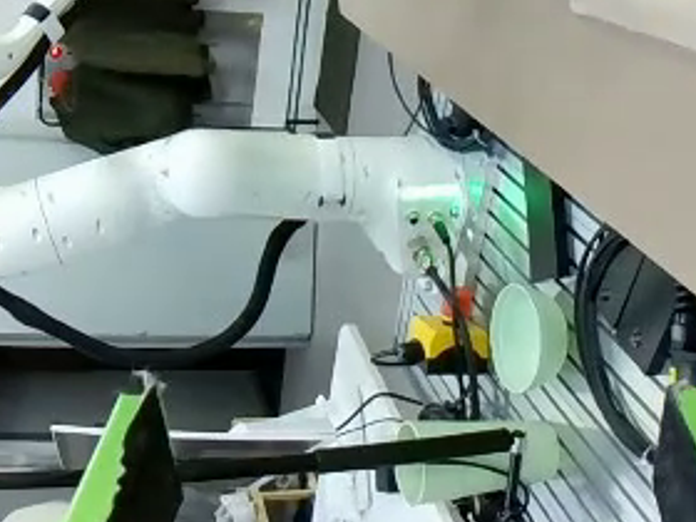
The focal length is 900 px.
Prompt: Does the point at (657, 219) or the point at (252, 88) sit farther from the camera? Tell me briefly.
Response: The point at (252, 88) lies farther out.

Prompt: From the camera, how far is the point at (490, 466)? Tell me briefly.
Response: About 0.88 meters from the camera.

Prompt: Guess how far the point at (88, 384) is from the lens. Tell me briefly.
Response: About 4.88 meters.

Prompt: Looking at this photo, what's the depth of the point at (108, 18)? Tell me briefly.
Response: Estimated at 4.01 meters.

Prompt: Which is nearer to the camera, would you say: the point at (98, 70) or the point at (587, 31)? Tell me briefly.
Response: It looks like the point at (587, 31) is nearer.

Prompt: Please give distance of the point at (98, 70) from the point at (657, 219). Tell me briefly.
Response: They're about 3.85 meters apart.

